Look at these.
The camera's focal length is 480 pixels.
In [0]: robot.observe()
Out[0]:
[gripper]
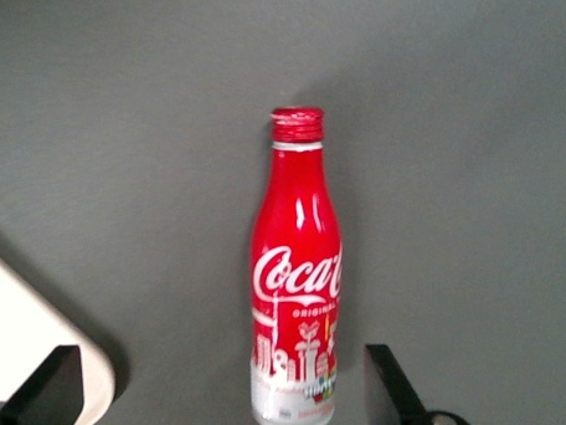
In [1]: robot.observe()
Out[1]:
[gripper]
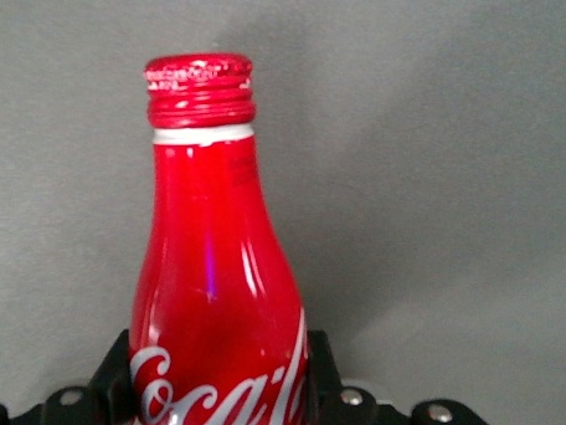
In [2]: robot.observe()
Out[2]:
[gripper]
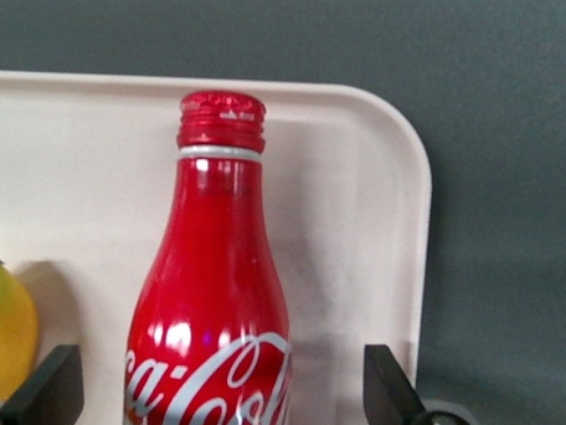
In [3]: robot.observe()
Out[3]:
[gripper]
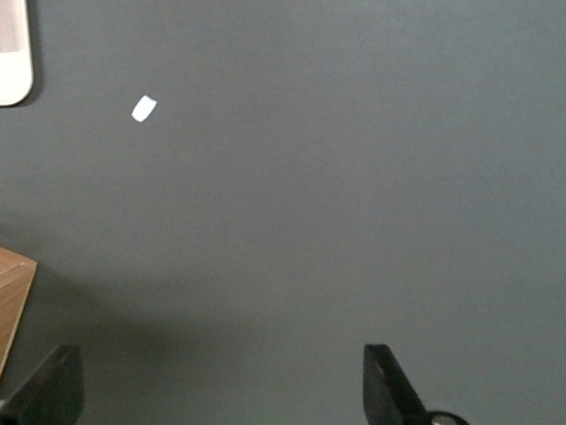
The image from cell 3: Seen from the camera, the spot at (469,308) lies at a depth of 24 inches.
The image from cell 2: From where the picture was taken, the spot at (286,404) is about 6 inches away.
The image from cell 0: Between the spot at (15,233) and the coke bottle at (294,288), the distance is 7 inches.
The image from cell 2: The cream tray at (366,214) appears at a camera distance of 7 inches.
